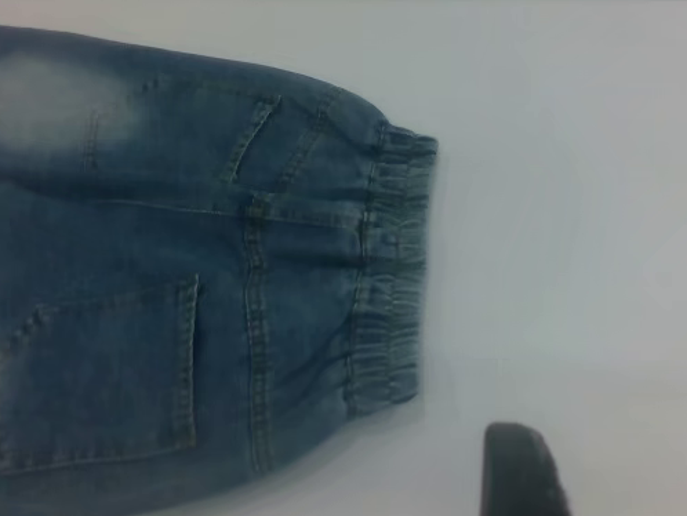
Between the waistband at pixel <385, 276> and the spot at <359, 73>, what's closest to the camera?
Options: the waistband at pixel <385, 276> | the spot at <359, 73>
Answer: the waistband at pixel <385, 276>
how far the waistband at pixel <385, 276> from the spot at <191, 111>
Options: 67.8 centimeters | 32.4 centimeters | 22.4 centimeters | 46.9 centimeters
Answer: 22.4 centimeters
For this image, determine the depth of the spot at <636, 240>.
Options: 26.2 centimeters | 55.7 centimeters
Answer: 55.7 centimeters
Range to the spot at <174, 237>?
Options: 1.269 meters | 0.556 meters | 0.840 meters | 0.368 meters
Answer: 0.556 meters
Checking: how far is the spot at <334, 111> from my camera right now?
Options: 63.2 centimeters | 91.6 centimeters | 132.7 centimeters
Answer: 63.2 centimeters
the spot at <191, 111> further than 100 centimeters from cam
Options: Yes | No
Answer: No
